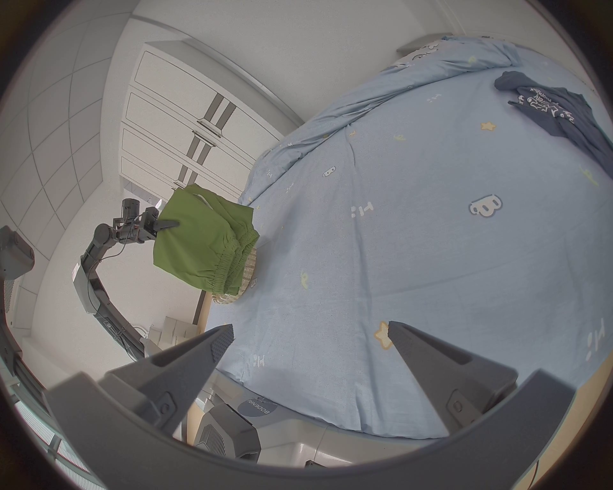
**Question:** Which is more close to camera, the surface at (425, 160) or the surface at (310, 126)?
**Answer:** surface at (425, 160)

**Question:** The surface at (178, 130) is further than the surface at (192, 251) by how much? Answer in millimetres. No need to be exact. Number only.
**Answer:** 644

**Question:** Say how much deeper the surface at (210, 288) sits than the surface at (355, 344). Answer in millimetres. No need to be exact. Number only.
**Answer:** 157

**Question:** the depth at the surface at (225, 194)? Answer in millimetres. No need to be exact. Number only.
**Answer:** 1629

